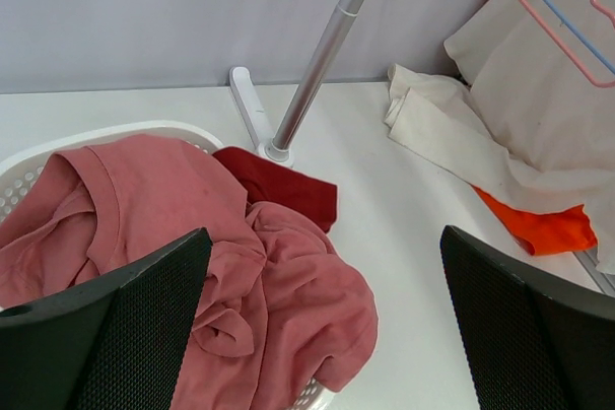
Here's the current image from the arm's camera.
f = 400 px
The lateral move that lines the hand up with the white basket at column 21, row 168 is 0.292m to the left.
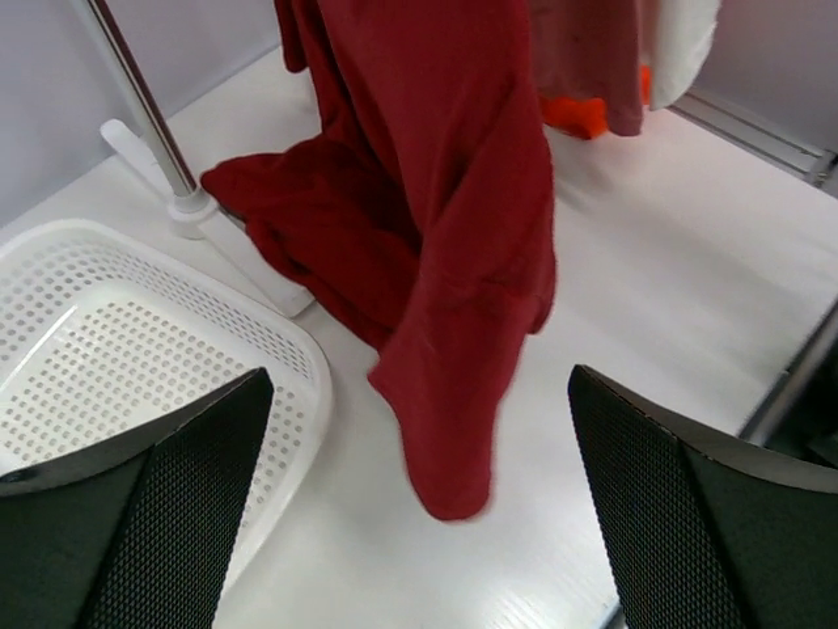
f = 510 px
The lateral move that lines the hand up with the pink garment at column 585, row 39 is 0.150m to the right.
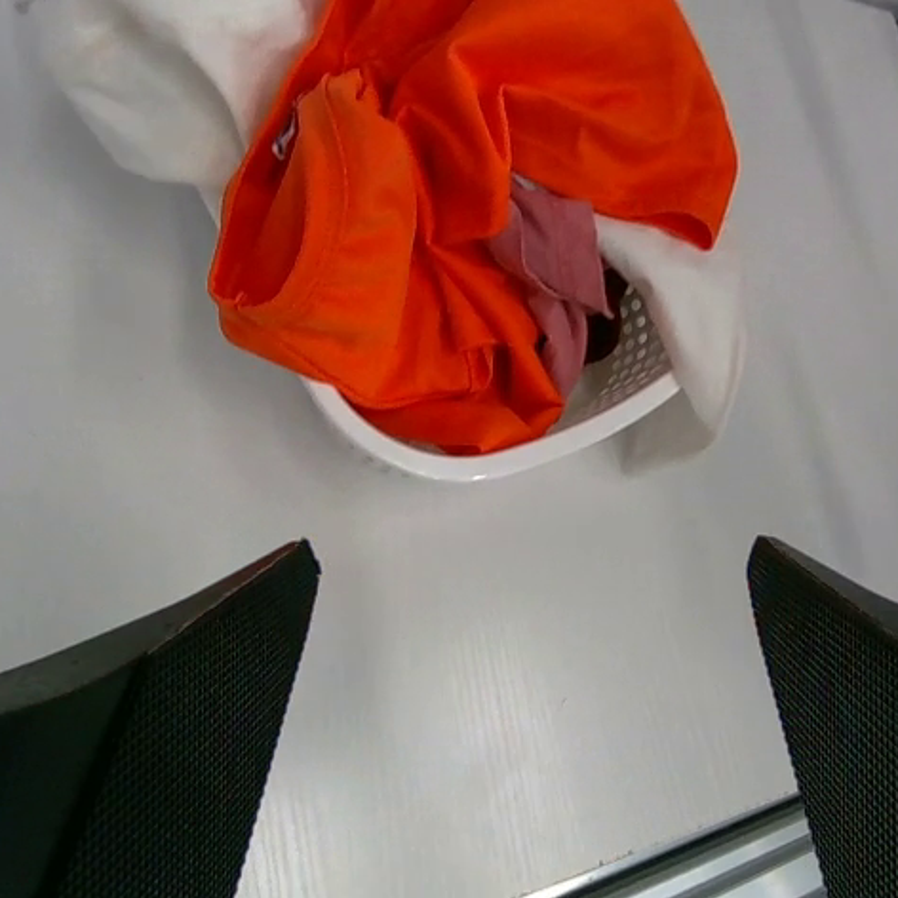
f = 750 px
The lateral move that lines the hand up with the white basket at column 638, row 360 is 0.062m to the right.
